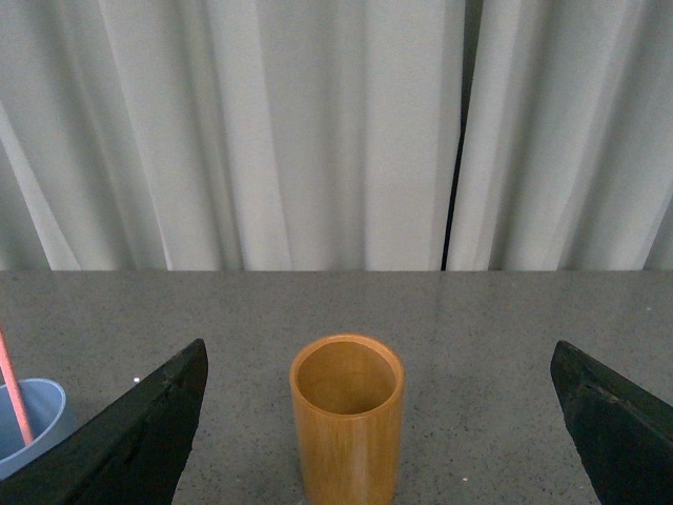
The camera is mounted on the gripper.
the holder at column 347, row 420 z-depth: 282 millimeters
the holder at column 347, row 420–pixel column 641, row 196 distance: 574 millimeters
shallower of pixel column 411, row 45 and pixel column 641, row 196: Pixel column 411, row 45
